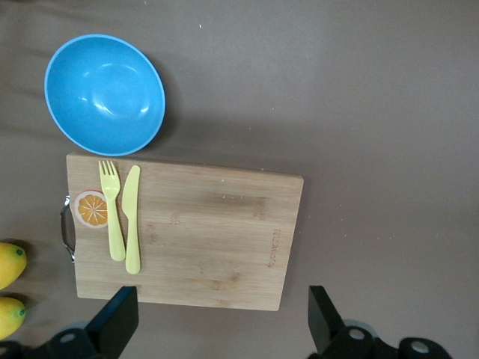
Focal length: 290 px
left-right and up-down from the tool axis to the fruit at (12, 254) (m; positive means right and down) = -0.315, 0.061
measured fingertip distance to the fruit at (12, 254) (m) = 0.400
